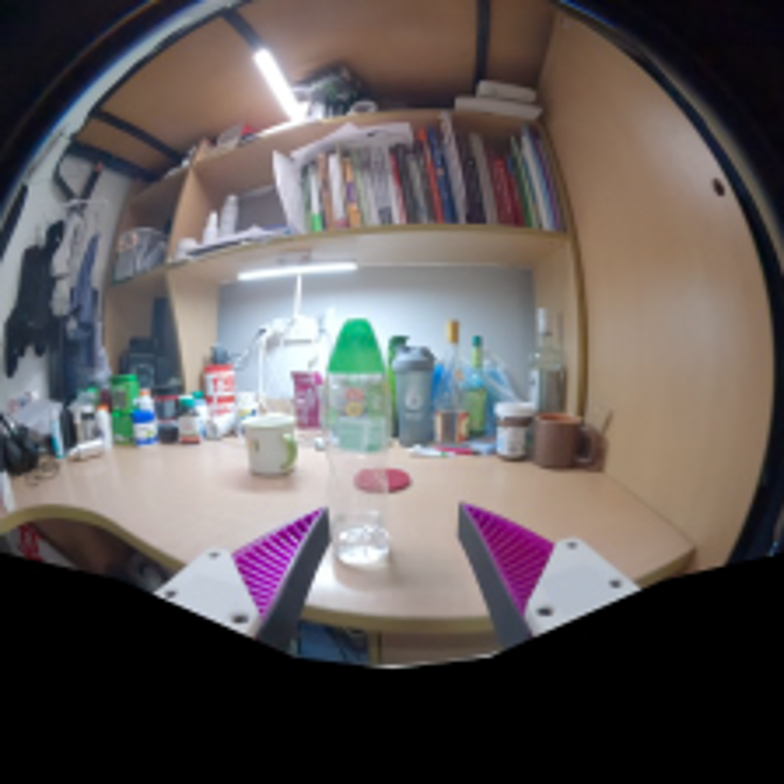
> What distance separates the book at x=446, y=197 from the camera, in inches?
21.0 inches
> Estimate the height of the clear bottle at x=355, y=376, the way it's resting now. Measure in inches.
8.5 inches
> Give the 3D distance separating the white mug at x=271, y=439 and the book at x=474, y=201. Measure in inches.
23.8 inches
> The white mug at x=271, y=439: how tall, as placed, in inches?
3.5 inches
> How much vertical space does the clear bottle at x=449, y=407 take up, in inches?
7.7 inches
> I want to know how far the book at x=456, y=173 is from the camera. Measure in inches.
20.1 inches
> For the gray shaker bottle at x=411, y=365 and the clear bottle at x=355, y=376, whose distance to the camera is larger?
The gray shaker bottle
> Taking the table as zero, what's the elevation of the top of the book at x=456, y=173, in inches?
28.0 inches
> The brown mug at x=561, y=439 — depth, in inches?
18.9 inches
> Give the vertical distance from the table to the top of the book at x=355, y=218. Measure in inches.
26.0 inches
